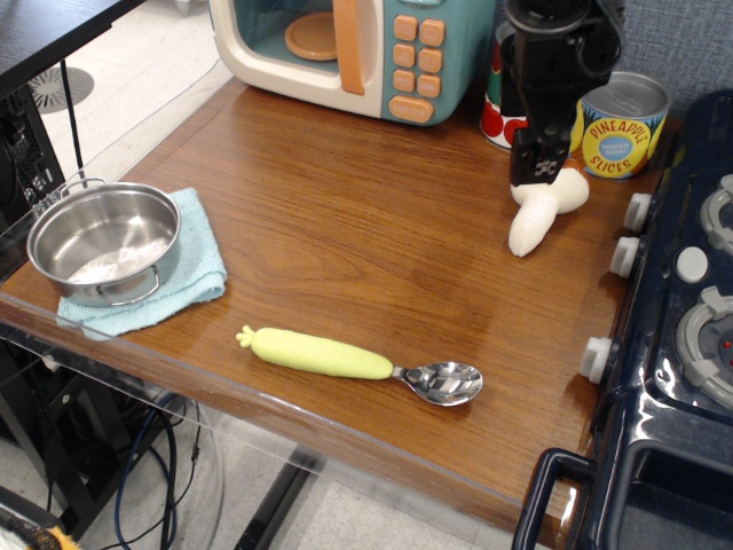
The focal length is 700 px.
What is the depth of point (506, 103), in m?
0.44
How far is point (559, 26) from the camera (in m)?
0.33
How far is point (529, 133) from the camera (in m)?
0.38
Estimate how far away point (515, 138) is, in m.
0.38
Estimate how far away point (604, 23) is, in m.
0.33
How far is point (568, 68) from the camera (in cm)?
35.8
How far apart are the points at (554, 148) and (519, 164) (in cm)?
2.1
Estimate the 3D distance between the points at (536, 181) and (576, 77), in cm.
7.1
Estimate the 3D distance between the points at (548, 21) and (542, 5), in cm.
0.9
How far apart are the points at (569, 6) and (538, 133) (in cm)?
6.2
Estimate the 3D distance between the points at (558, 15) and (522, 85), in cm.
4.9
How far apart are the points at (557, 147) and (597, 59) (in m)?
0.05
